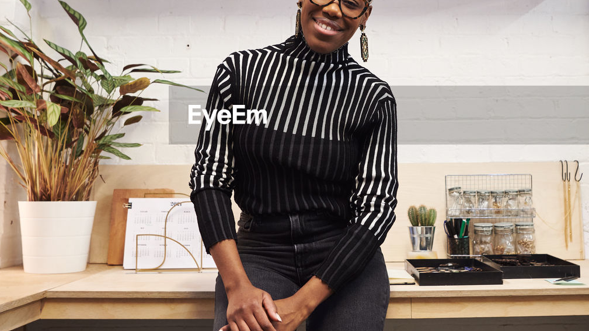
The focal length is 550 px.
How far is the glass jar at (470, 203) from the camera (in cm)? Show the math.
Endpoints: (469, 190), (468, 216)
Physical size ≈ 9.4 cm
Size in pixels = √((469 − 468)² + (216 − 190)²) = 26 px
Depth = focal length × physical size ÷ size in pixels = 550 × 9.4 ÷ 26 = 198.8 cm
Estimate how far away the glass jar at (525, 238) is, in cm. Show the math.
Endpoints: (524, 222), (525, 254)
Physical size ≈ 11.3 cm
Size in pixels = √((525 − 524)² + (254 − 222)²) = 32 px
Depth = focal length × physical size ÷ size in pixels = 550 × 11.3 ÷ 32 = 194.2 cm
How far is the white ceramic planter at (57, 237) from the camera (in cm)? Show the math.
Endpoints: (19, 213), (95, 213)
Physical size ≈ 24.9 cm
Size in pixels = 95 − 19 = 76 px
Depth = focal length × physical size ÷ size in pixels = 550 × 24.9 ÷ 76 = 180.2 cm
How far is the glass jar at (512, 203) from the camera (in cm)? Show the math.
Endpoints: (511, 190), (511, 216)
Physical size ≈ 9.7 cm
Size in pixels = 216 − 190 = 26 px
Depth = focal length × physical size ÷ size in pixels = 550 × 9.7 ÷ 26 = 205.2 cm
